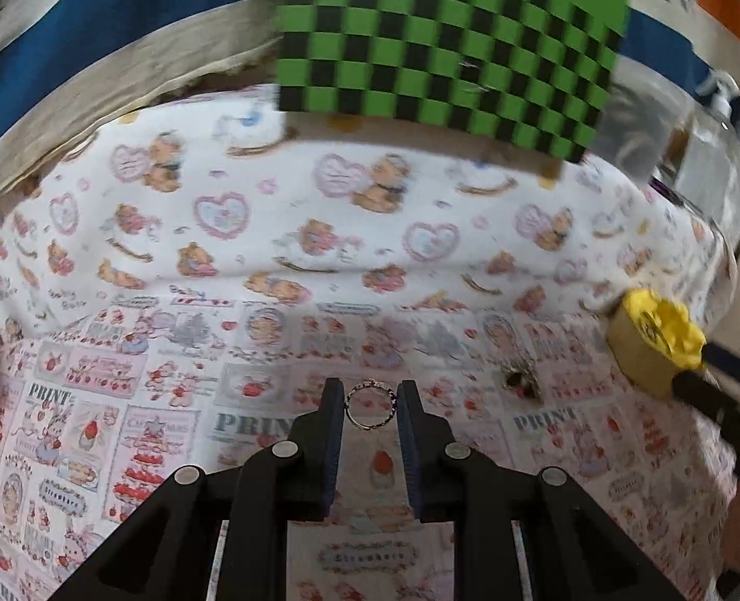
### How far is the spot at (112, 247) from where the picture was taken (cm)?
17.6 cm

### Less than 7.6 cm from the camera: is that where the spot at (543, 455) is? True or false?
False

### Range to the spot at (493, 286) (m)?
0.241 m

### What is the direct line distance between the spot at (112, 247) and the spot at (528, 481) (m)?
0.266 m

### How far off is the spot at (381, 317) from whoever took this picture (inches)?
9.1 in

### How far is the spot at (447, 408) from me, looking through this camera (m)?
0.182 m

